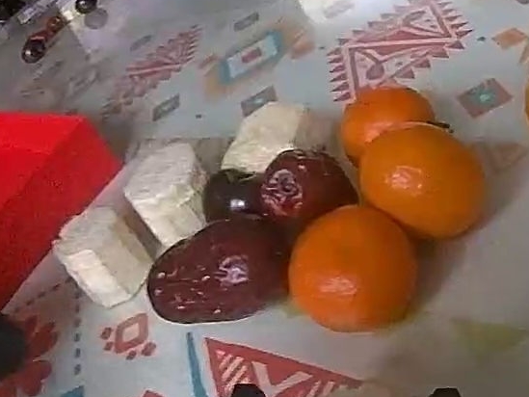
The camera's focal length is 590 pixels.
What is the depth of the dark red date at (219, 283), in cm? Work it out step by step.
True span ≈ 2.9 cm
Endpoints: (208, 224), (227, 320)
Span in pixels = √((227 − 208)² + (320 − 224)²) = 98 px
Distance = focal length × true span / span in pixels = 590 × 2.9 / 98 = 17.5 cm
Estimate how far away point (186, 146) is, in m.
0.214
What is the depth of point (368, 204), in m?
0.167
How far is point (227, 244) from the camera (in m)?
0.172
